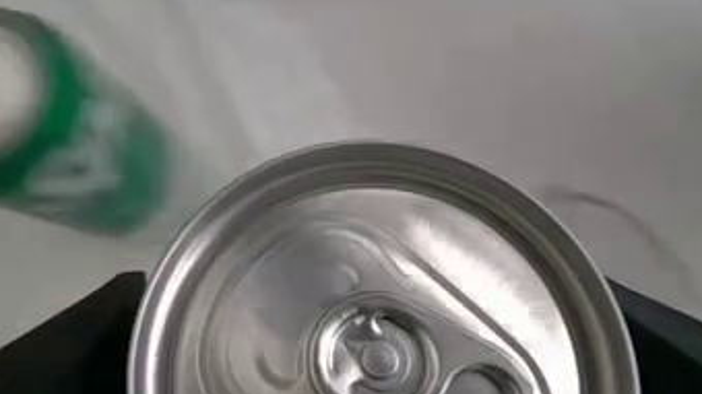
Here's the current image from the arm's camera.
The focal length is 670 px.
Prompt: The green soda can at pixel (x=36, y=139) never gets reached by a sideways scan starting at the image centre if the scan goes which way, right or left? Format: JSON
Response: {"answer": "right"}

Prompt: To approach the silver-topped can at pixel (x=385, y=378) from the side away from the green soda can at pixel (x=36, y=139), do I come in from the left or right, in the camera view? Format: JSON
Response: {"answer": "right"}

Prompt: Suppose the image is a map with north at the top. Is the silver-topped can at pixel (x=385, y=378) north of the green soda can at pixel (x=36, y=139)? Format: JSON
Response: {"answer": "no"}

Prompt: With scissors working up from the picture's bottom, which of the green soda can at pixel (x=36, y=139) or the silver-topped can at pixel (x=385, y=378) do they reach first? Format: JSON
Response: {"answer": "the silver-topped can"}

